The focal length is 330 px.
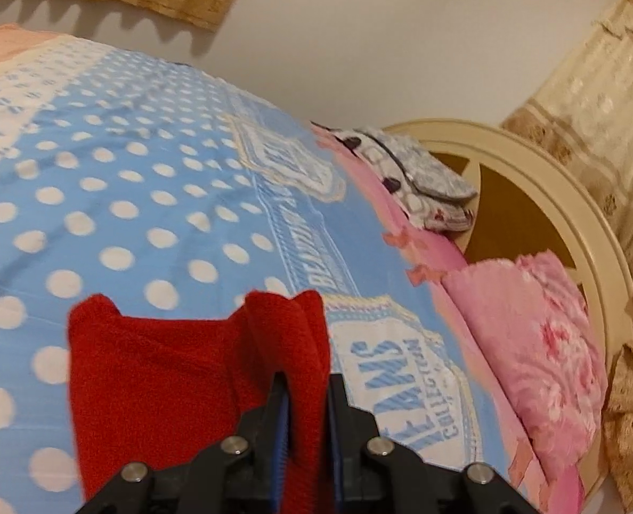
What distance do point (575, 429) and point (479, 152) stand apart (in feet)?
3.53

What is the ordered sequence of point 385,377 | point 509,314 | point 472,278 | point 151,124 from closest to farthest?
point 385,377 → point 151,124 → point 509,314 → point 472,278

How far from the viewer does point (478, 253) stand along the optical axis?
1.12 metres

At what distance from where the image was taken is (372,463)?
65 millimetres

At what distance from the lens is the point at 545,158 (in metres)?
0.96

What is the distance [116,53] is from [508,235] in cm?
140.3

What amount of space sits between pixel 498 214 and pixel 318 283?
3.206 ft

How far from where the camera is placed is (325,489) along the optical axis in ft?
0.26

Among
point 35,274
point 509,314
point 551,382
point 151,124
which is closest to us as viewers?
point 35,274

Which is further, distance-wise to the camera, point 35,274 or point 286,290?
point 286,290

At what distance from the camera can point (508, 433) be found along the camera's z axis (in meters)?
0.46

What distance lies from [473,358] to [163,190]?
60.1cm

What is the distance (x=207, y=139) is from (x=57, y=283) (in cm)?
41.6

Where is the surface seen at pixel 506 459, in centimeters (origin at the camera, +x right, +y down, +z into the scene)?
(31.9, 31.8, 39.0)

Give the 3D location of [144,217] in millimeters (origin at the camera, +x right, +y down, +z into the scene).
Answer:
(-180, -46, 308)

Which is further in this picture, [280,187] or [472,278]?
[472,278]

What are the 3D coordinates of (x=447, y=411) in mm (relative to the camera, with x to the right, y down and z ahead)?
(185, 209, 388)

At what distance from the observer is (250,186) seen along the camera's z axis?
498mm

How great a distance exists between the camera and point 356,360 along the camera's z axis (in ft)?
1.17

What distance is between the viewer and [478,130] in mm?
1200

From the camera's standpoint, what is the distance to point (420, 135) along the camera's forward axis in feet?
4.67

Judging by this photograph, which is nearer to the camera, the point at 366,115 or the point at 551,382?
the point at 551,382

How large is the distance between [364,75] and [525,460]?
210.4cm
